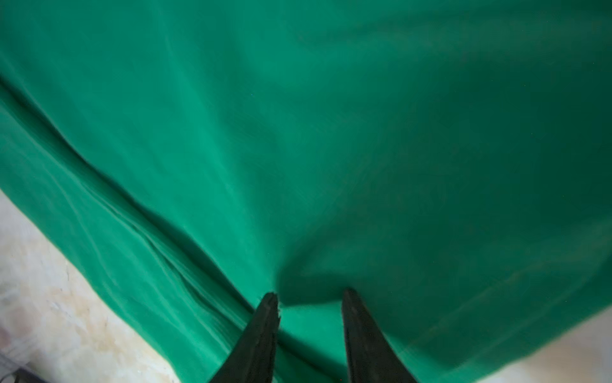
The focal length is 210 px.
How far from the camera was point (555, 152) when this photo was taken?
6.2 cm

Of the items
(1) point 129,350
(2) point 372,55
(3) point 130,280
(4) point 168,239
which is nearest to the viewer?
(2) point 372,55

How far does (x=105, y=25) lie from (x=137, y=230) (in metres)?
0.09

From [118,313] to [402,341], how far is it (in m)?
0.21

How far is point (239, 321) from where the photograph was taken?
0.388 ft

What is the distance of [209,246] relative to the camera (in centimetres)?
11.3

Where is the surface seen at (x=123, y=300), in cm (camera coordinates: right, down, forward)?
(-14.0, 8.0, 16.2)

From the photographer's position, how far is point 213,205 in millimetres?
104

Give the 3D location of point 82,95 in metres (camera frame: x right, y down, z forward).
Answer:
(-0.116, -0.043, 0.109)

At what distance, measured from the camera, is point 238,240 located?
106 mm

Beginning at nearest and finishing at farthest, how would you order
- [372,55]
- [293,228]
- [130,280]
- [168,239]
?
1. [372,55]
2. [293,228]
3. [168,239]
4. [130,280]

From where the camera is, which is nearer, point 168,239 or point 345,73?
point 345,73

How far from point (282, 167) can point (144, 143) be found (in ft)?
0.25

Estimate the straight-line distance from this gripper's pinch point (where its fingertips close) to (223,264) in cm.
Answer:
5.0

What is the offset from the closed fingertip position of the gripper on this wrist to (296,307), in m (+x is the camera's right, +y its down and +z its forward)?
(-0.005, 0.005, 0.011)

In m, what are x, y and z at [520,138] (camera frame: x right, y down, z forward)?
(0.064, -0.014, 0.065)

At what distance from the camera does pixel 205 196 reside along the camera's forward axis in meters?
0.10

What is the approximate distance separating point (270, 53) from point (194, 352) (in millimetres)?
184

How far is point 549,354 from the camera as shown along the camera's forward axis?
74mm

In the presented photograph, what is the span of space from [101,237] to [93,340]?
0.16m

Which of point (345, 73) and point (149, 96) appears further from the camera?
point (149, 96)

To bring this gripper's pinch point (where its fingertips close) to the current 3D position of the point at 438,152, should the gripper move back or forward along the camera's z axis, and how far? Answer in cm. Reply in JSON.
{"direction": "back", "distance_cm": 2.1}

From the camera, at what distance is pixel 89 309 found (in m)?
0.20

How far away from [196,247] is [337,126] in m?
0.10

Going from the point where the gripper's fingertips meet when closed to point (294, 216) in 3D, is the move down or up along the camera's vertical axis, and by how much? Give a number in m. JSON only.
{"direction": "up", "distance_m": 0.039}

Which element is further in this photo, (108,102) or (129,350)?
(129,350)

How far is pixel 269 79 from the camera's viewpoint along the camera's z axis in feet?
0.25
